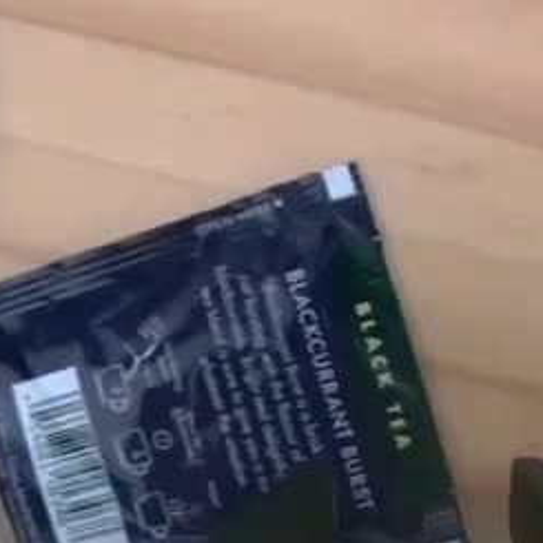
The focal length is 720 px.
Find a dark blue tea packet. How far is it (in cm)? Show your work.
Location: (187, 362)
Edges: (3, 497), (417, 364)
Size in pixels = √((417 − 3)² + (497 − 364)²) = 435 px
Real size ≈ 7.5 cm
Distance from the camera = focal length × real size / size in pixels = 720 × 7.5 / 435 = 12.4 cm
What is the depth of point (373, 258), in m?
0.113
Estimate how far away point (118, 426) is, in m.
0.120
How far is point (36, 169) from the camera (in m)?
0.121
